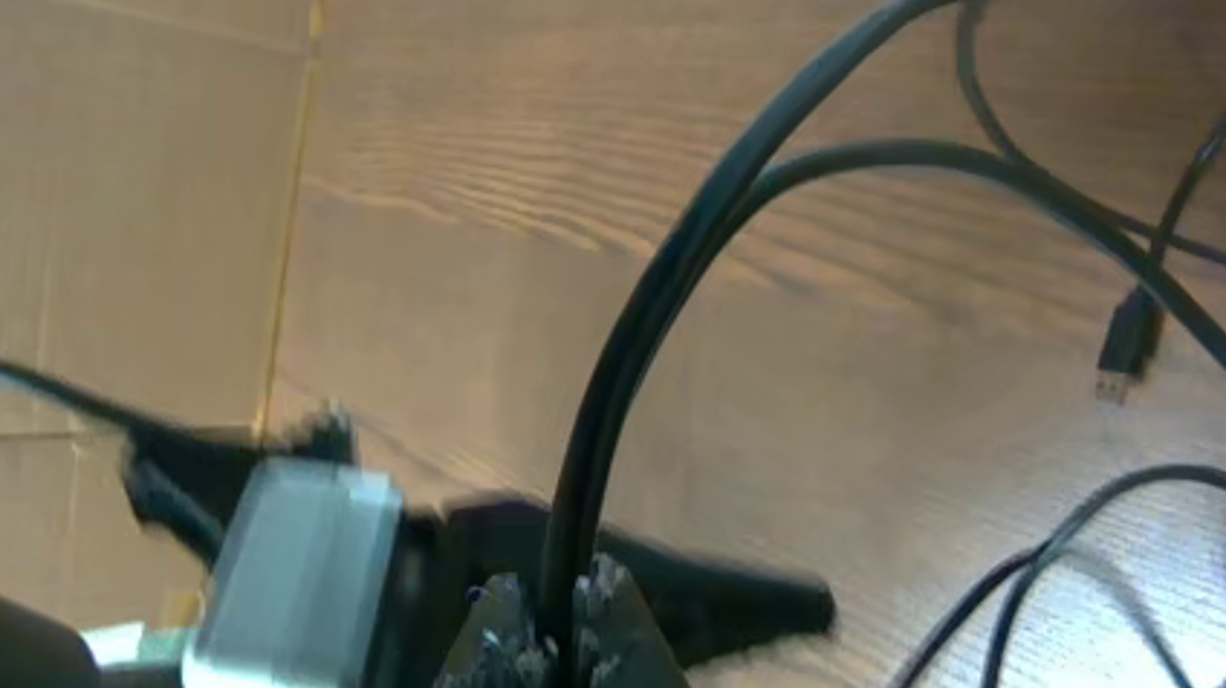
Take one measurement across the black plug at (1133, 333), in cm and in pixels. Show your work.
Physical size ≈ 4.4 cm
Opposite edges: (1111, 400), (1147, 293)
Size in pixels = √((1147 − 1111)² + (400 − 293)²) = 113 px
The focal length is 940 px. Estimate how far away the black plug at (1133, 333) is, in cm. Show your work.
Distance = focal length × physical size / size in pixels = 940 × 4.4 / 113 = 36.6 cm
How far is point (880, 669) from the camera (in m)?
0.44
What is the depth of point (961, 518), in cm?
41.4
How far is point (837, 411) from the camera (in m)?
0.47
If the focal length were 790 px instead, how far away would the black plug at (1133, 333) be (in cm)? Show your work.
Distance = focal length × physical size / size in pixels = 790 × 4.4 / 113 = 30.8 cm
